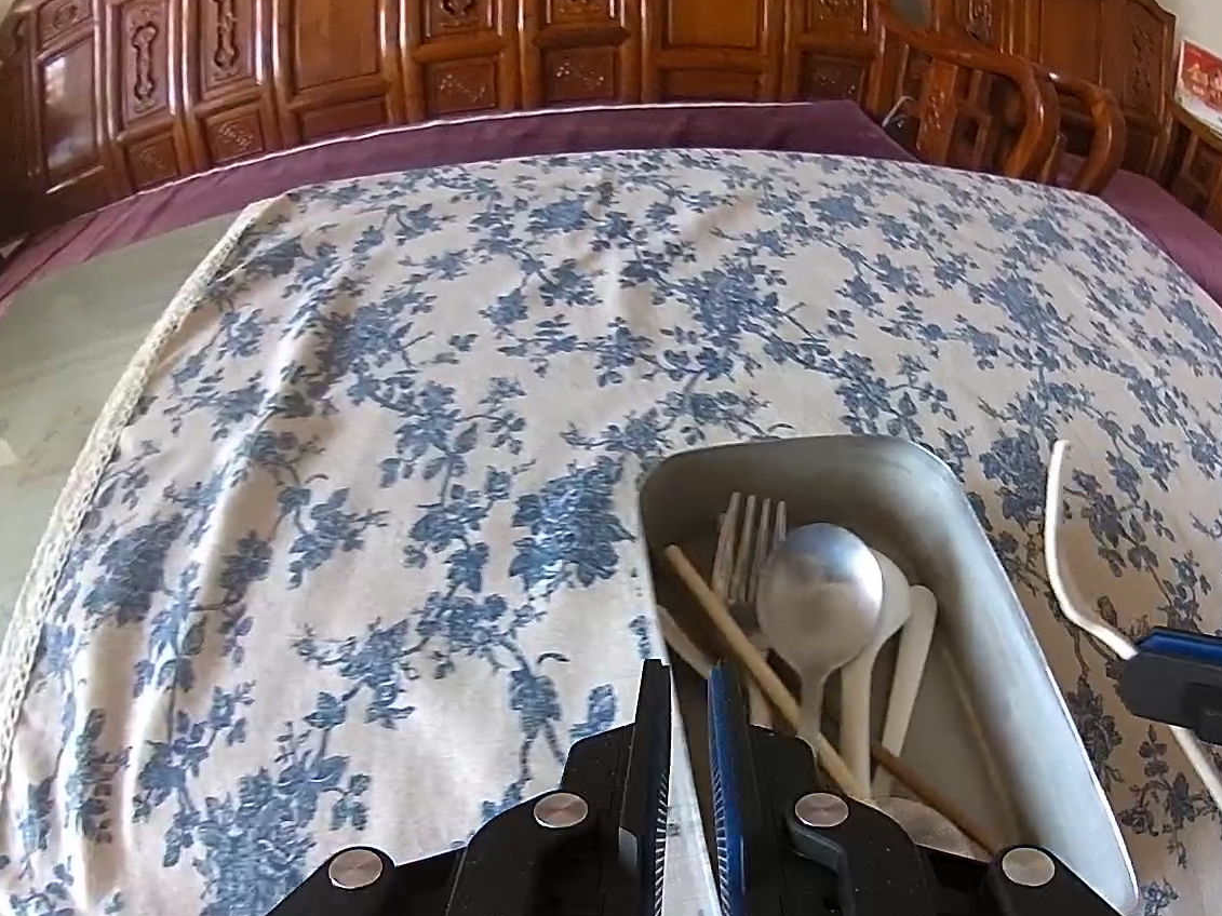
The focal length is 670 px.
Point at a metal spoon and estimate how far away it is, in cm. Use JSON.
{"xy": [820, 588], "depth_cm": 22.0}
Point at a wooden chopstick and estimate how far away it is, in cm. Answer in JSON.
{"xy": [694, 582], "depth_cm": 23.6}
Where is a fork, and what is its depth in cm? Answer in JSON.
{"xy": [754, 524], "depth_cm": 24.4}
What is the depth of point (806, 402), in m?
0.344
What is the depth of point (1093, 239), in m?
0.560
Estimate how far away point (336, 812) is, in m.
0.194
